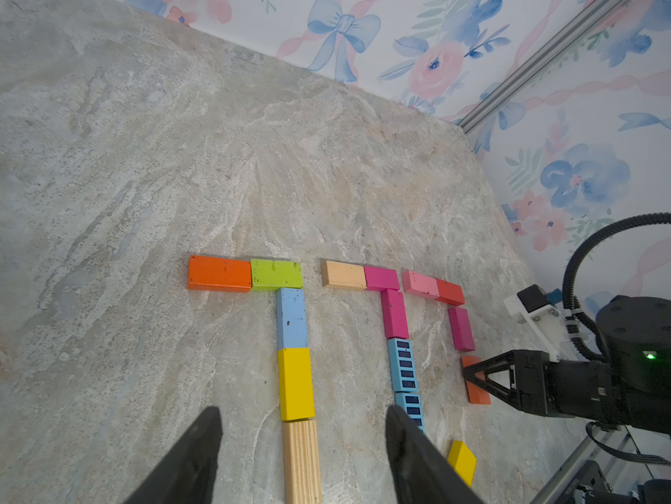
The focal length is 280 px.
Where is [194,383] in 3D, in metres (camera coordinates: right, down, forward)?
(-0.125, 0.108, 0.234)

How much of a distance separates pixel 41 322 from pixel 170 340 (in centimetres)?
9.3

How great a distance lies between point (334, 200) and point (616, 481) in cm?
66.8

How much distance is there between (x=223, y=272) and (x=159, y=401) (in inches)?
4.55

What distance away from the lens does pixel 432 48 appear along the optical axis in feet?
2.08

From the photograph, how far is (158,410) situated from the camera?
0.698ft

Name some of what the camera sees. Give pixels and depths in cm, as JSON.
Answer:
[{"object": "pink block", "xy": [420, 284], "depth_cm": 44.0}]

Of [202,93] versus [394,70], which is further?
[394,70]

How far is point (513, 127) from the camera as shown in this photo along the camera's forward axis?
805 millimetres

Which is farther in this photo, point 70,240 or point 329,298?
point 329,298

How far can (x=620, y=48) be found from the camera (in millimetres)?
656

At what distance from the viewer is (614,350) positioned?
0.944 ft

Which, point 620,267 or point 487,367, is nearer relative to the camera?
point 487,367

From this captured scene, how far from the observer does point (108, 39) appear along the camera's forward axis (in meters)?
0.32

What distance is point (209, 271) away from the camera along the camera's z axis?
0.27 metres

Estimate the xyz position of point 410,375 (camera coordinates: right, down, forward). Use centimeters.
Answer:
(9.0, 14.3, 35.8)

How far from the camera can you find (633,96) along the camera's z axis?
2.103ft

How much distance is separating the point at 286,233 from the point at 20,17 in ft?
1.18
